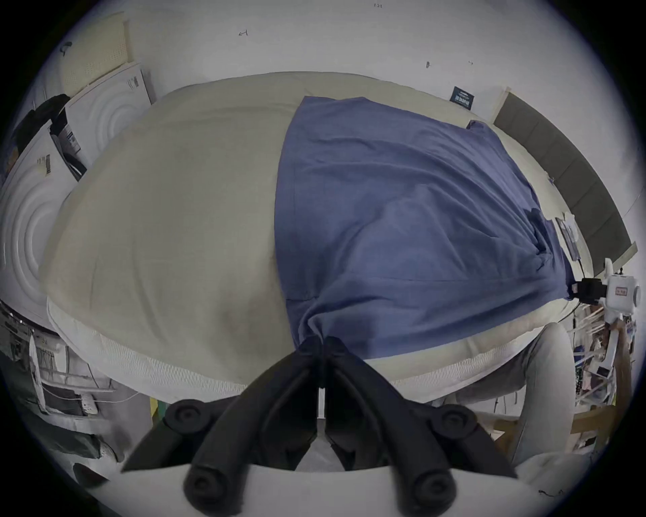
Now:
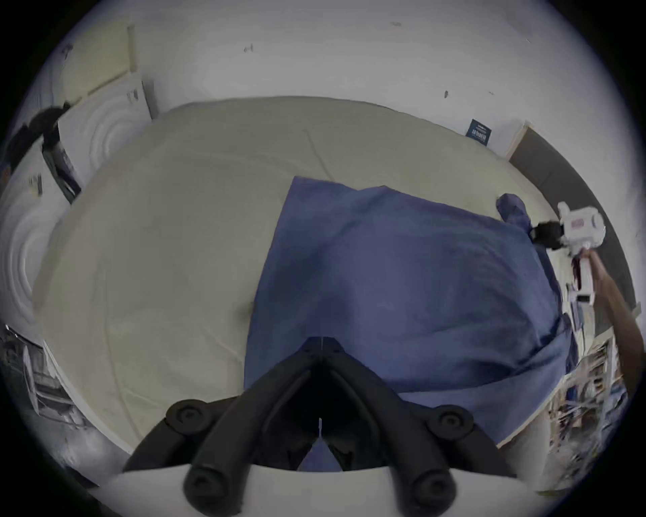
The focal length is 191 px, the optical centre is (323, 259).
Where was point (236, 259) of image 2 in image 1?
[266, 149]
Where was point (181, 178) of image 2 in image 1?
[206, 121]
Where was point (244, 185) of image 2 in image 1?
[264, 117]
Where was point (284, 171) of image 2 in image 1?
[295, 109]
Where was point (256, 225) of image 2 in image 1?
[279, 133]
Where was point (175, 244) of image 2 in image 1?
[210, 151]
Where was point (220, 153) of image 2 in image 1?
[237, 105]
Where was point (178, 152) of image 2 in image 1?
[195, 111]
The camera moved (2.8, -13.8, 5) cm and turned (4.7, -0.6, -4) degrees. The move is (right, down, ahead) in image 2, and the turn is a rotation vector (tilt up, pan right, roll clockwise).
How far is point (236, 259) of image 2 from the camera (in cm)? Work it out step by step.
In image 1: (266, 149)
Lens distortion: too large to triangulate
Estimated depth: about 19.4 cm
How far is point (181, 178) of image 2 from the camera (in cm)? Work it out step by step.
In image 1: (206, 121)
Lens distortion: too large to triangulate
Estimated depth: about 25.6 cm
